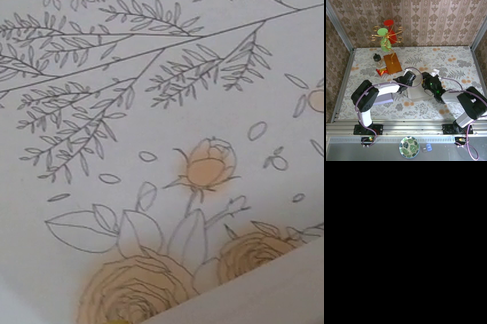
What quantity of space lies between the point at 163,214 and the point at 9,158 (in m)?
0.060

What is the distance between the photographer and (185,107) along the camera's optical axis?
0.543ft

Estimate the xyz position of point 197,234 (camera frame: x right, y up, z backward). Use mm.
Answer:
(12, -24, -149)

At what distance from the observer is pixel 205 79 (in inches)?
6.66

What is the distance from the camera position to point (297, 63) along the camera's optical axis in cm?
17.0

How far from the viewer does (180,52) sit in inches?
6.83

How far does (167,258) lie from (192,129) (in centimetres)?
4.7

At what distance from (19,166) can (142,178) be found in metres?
0.045

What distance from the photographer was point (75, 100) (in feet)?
0.552

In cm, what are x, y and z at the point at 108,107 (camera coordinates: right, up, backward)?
(-2.0, 2.0, -16.7)

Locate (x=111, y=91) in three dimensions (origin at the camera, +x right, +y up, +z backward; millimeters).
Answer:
(-19, 27, -169)

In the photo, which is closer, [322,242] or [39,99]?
[322,242]

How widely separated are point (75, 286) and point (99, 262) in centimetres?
1.1

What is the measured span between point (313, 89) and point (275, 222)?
0.052 metres

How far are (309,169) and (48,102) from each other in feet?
0.320

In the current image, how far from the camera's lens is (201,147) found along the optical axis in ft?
0.524

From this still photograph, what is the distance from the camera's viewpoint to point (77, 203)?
0.154 m

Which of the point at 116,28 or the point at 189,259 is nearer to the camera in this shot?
the point at 189,259

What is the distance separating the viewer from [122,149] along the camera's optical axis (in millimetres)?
161

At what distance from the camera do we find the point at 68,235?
0.494 feet

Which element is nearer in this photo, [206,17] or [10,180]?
[10,180]
